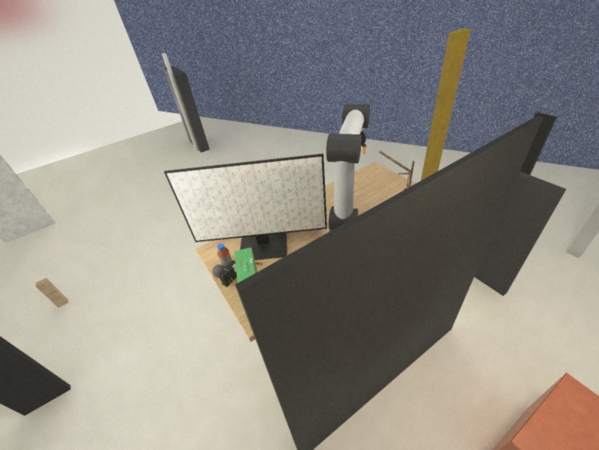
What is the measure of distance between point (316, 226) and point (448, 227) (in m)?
0.533

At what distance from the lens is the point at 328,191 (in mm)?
1727

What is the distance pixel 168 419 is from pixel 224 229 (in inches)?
49.44

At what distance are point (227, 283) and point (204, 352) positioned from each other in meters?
1.053

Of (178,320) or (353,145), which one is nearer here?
(353,145)

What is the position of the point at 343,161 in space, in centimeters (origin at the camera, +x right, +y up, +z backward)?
(16.2, 23.4, -113.7)

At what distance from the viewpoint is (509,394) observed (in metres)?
1.706

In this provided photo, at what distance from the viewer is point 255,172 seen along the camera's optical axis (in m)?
1.181

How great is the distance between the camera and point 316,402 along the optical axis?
1260 mm

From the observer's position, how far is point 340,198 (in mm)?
1242

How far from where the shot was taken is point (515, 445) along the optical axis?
1.185 metres

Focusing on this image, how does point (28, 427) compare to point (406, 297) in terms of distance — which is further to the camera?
point (28, 427)

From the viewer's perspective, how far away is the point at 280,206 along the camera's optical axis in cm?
129.4

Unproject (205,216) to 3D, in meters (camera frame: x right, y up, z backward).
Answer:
(-0.399, 0.037, -1.309)

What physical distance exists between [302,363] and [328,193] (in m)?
0.966

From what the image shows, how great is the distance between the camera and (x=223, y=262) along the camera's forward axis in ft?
4.394

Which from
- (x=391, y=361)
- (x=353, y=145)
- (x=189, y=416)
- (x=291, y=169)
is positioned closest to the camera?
(x=353, y=145)
